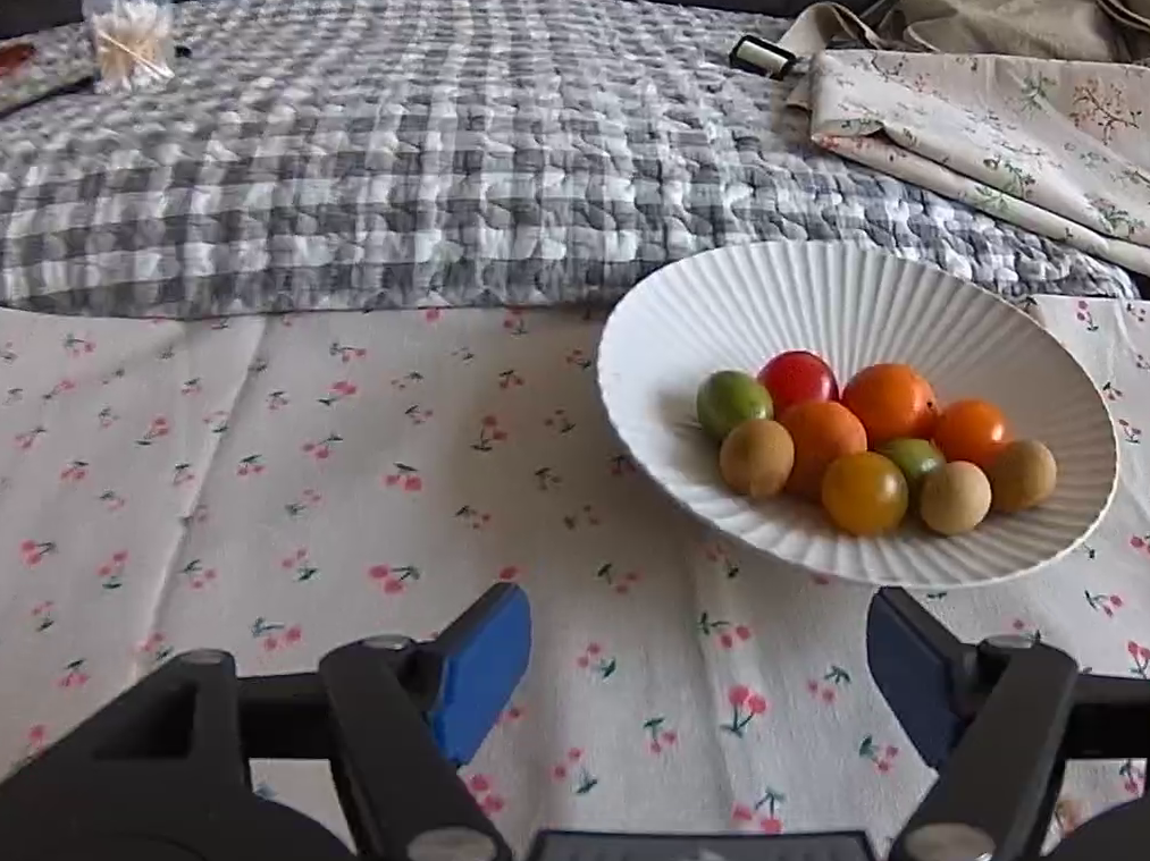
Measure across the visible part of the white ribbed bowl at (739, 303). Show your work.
True span ≈ 21.0 cm
Edge pixels: (606, 329), (1111, 497)
Span in pixels = sqrt((1111 - 606)^2 + (497 - 329)^2) = 532 px
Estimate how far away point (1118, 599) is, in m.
0.304
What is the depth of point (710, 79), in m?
0.578
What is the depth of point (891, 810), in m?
0.230
